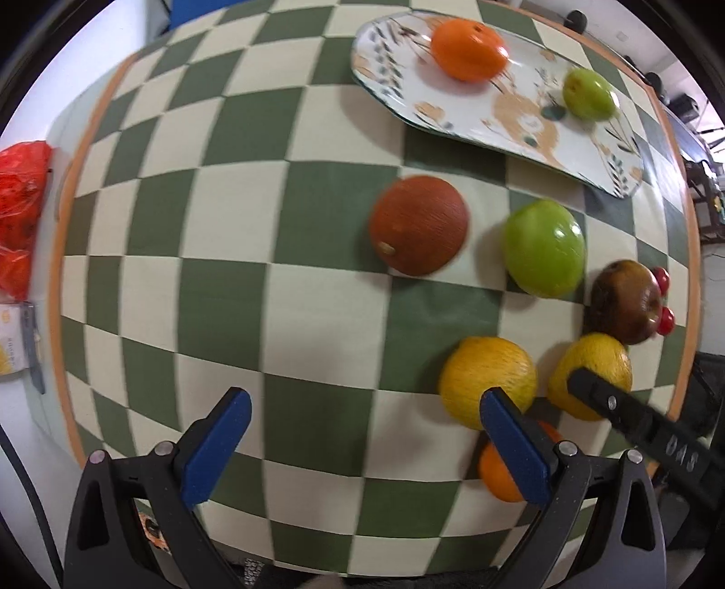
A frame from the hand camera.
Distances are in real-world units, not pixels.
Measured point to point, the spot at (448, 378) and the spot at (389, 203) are 10.3 centimetres apart.
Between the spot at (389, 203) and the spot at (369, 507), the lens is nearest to the spot at (389, 203).
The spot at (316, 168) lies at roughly 17.2 centimetres from the camera.
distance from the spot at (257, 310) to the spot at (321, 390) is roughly 6.9 centimetres
